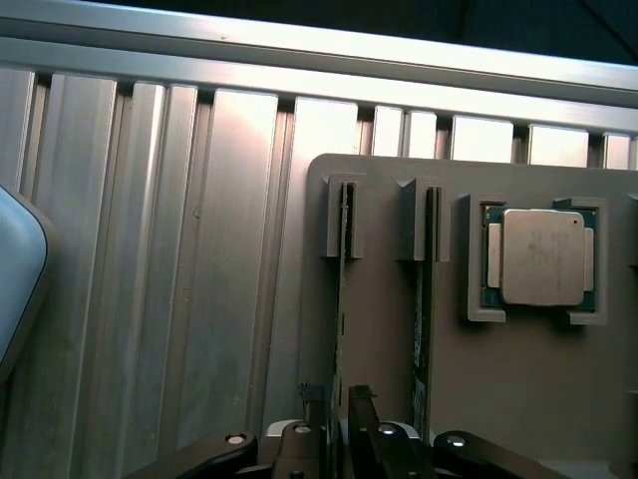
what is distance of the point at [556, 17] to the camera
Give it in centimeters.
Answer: 110.8 cm
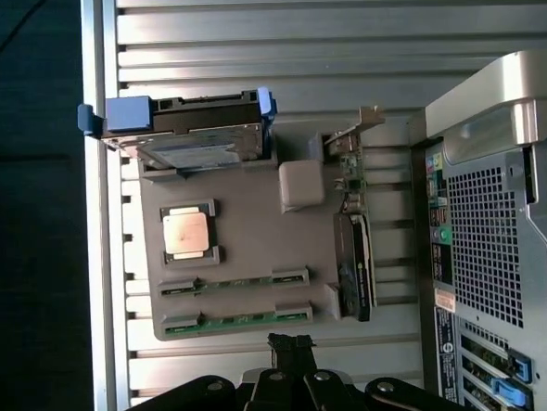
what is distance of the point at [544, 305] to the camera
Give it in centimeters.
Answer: 22.0 cm
